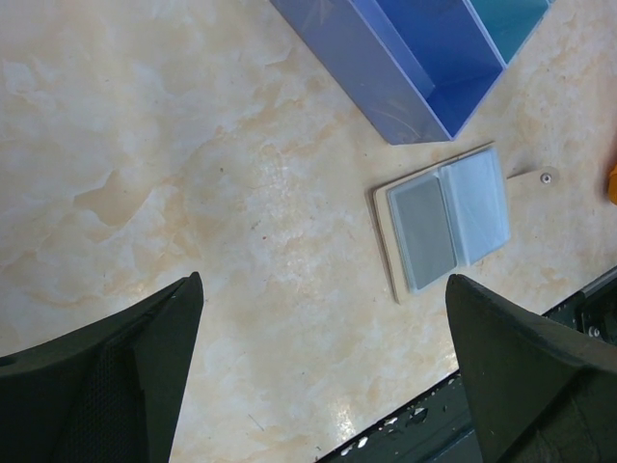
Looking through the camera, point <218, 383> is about 29.4cm away.
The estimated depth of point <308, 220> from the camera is 31.6cm.
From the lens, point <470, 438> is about 41.4cm away.
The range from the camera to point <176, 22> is 26.2cm.
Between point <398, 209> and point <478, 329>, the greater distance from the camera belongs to point <398, 209>.
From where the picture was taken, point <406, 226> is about 34.8cm away.
